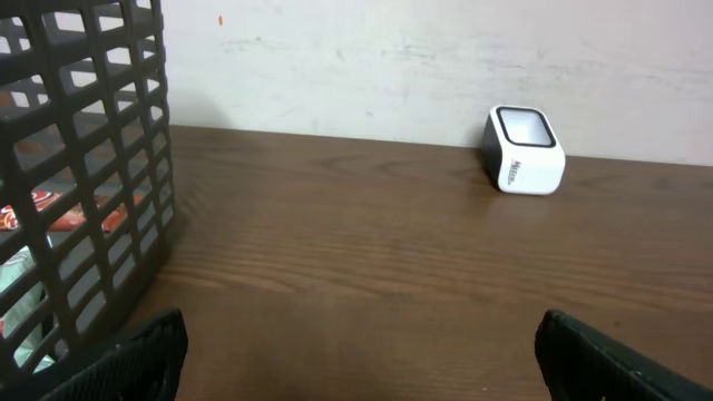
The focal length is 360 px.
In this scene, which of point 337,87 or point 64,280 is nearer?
point 64,280

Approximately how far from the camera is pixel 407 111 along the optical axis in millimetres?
587

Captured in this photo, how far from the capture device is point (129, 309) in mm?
286

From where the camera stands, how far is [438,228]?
1.362 feet

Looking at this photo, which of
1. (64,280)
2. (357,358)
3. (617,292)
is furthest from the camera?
(617,292)

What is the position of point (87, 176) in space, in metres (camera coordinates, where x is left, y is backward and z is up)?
(0.149, -0.197, 0.013)

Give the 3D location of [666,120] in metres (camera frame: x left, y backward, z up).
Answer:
(-0.512, -0.595, 0.133)

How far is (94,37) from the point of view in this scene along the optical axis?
18.6 cm

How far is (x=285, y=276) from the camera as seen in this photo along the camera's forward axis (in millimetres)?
335

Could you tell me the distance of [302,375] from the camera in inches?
10.06

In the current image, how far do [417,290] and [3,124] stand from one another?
0.295 meters

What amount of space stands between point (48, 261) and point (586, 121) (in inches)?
27.40

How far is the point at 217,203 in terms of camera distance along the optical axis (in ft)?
1.396

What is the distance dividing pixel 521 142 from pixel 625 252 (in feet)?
0.583

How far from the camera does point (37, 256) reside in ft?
0.557

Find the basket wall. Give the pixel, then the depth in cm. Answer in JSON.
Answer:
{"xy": [84, 189], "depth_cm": 19.7}

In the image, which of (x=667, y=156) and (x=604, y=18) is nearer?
(x=604, y=18)

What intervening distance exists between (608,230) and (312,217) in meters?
0.360
